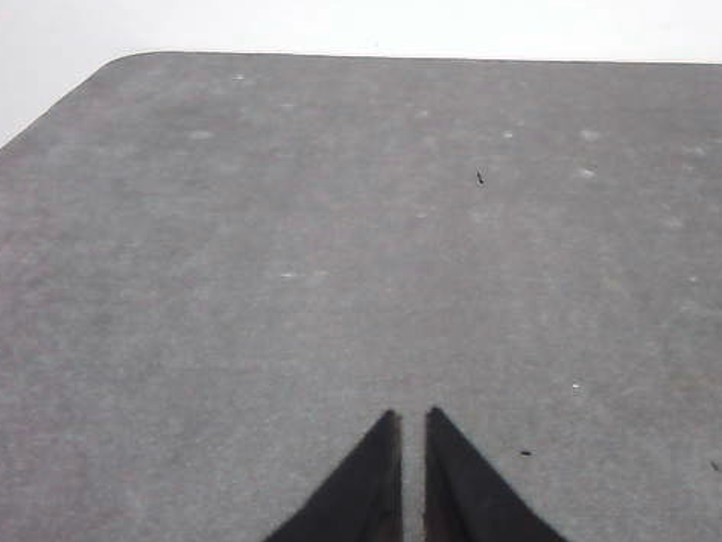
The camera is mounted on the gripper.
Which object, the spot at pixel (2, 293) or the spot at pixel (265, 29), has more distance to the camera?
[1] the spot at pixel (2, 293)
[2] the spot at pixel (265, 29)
2
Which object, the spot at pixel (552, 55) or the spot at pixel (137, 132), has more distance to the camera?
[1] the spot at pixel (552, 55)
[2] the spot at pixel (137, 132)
1
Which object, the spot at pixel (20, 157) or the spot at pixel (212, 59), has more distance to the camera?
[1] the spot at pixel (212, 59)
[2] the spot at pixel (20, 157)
1
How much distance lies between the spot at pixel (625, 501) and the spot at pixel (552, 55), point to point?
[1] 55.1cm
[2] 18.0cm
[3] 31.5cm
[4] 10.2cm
1
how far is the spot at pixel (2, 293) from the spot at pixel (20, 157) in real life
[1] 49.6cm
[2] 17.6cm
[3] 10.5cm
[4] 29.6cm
2
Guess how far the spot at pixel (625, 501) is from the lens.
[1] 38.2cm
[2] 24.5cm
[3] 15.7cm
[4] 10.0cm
2
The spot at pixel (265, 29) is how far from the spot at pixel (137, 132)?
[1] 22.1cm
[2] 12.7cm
1
